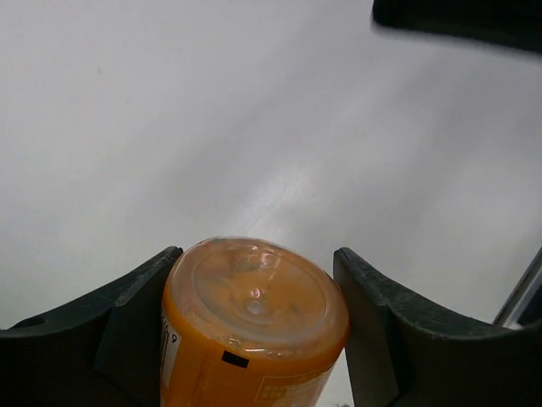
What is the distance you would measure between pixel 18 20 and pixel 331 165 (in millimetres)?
399

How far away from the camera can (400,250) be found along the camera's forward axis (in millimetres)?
388

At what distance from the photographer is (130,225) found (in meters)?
0.360

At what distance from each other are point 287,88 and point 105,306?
391mm

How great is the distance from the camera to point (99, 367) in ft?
0.253

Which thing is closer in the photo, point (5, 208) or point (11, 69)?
point (5, 208)

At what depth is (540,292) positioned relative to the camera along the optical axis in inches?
15.28

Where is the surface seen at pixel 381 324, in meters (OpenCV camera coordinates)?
(0.026, 0.028, 0.082)

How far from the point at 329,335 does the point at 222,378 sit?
0.031 m

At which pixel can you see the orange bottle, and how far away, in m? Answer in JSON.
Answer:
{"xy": [249, 328], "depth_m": 0.092}

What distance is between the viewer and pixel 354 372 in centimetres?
11.2

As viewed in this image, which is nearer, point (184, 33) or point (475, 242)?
point (475, 242)

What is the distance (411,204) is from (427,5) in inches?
12.80

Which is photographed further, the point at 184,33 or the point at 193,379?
the point at 184,33

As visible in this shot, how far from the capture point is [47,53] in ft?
1.348

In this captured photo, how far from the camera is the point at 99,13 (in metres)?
0.437

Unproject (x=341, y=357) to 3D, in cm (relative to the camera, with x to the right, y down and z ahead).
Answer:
(6.9, 15.1, 34.7)

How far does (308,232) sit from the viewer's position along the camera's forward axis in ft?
1.249
